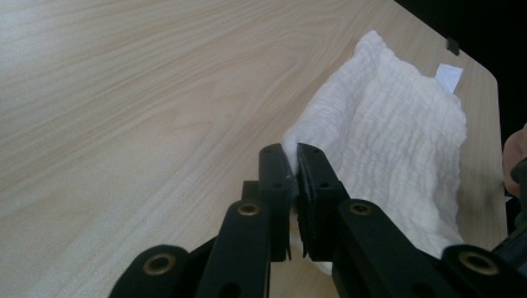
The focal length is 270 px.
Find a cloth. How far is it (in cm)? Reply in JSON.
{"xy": [380, 119], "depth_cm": 22.3}
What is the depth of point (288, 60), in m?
0.240
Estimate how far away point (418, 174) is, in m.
0.201
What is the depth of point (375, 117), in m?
0.224
